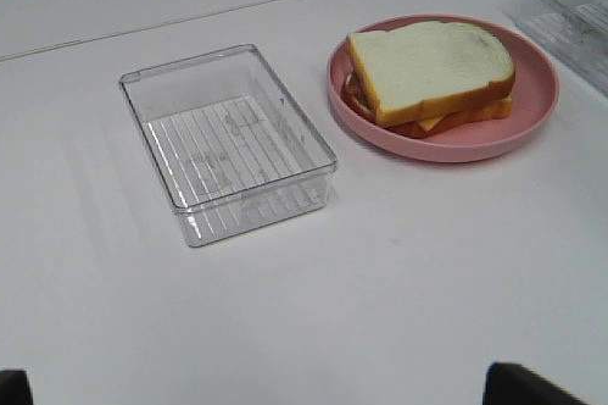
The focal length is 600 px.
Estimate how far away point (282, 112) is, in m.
0.542
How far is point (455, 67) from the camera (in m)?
0.535
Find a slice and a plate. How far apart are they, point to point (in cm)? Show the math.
Slice: at (427, 68), depth ≈ 53.7 cm
Plate: at (475, 142), depth ≈ 53.8 cm
Gap in the image plane ≈ 7.8 cm
Depth gap = 53.8 − 53.7 = 0.1 cm
Total distance = √(gap in the image plane² + depth gap²) = √(7.8² + 0.1²) = 7.8 cm
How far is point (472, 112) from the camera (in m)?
0.546
